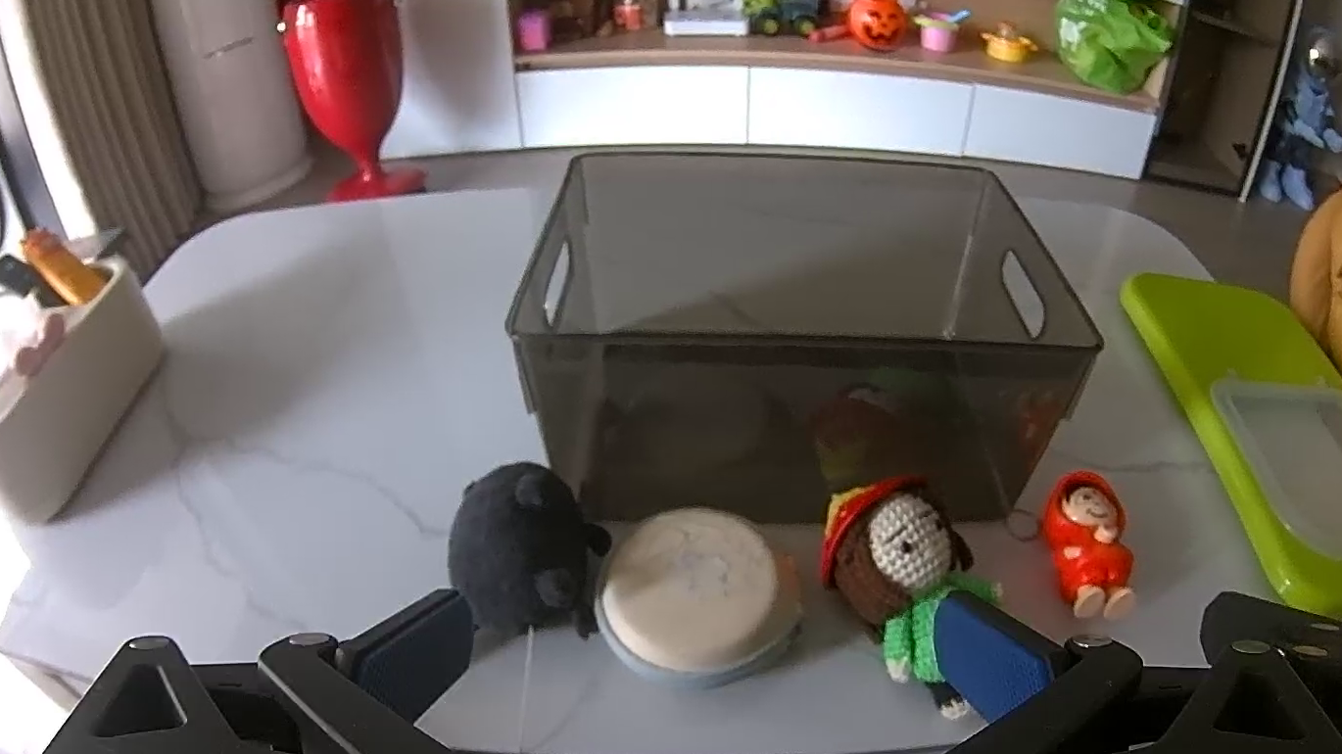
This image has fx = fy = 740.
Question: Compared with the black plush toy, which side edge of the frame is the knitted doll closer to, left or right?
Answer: Right.

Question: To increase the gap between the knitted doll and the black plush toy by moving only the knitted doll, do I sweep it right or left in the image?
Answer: Right.

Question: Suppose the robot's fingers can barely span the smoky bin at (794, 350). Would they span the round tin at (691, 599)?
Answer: Yes.

